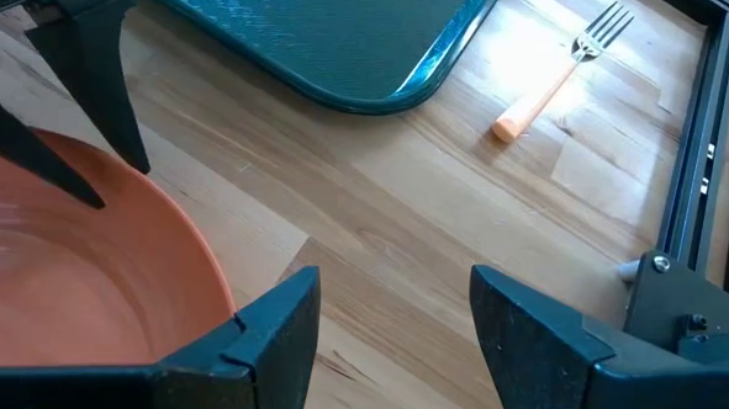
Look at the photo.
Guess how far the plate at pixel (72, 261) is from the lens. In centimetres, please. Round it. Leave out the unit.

19

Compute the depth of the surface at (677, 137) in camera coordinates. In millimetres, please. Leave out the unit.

327

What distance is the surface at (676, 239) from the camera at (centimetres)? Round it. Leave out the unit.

27

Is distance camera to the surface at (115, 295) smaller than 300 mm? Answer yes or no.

Yes.

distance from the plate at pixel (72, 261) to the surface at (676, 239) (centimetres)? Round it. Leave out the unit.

36

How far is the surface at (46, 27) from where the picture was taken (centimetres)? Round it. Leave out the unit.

16

